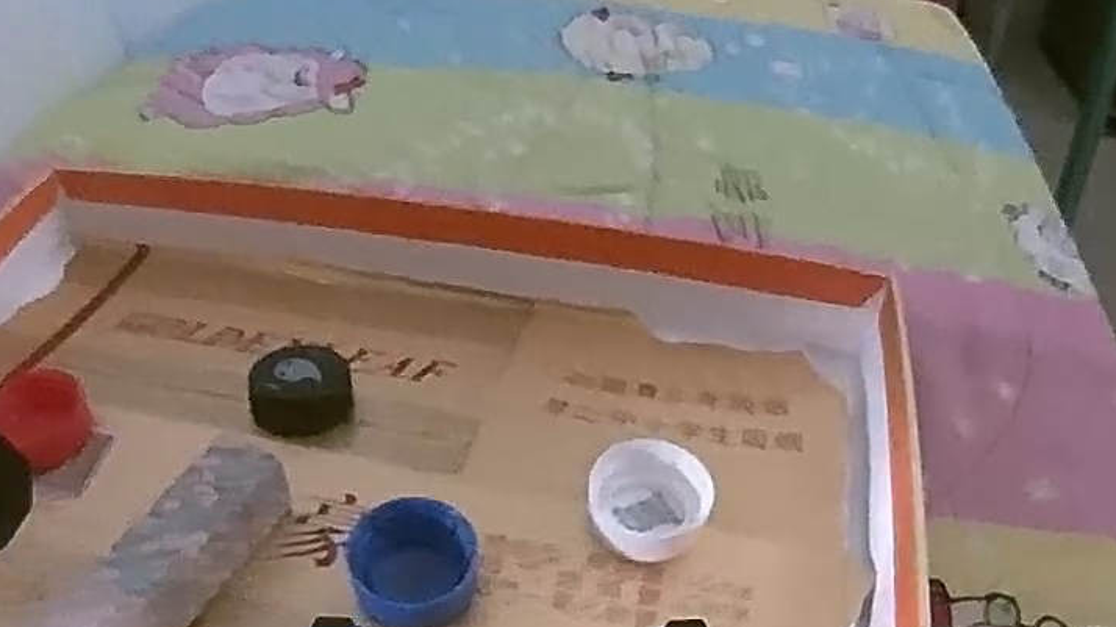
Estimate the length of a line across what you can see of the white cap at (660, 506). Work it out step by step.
Actual size ≈ 3.1 cm
Edges: (589, 471), (701, 527)
Apparent size = √((701 - 589)² + (527 - 471)²) = 125 px
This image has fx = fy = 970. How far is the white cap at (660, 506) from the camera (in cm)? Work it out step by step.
Depth = focal length × actual size / apparent size = 970 × 3.1 / 125 = 24.1 cm
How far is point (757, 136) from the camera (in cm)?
41.8
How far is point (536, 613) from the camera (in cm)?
22.0
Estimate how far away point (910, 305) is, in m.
0.322
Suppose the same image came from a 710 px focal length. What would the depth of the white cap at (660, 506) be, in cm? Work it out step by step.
Depth = focal length × actual size / apparent size = 710 × 3.1 / 125 = 17.6 cm
